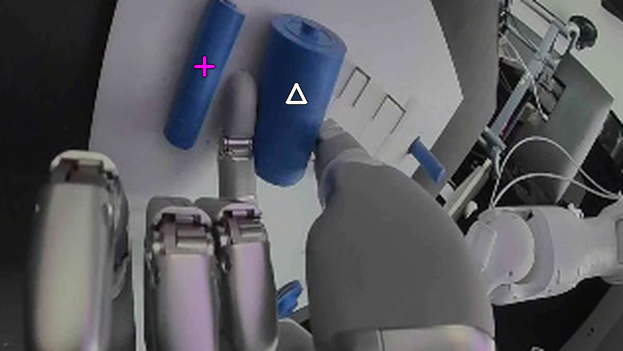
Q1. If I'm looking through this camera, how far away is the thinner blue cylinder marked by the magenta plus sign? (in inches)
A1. The thinner blue cylinder marked by the magenta plus sign sits about 3.6 inches away.

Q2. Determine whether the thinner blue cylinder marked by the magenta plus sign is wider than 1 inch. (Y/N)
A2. N.

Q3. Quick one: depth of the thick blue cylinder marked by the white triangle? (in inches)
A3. The camera is 4.0 inches from the thick blue cylinder marked by the white triangle.

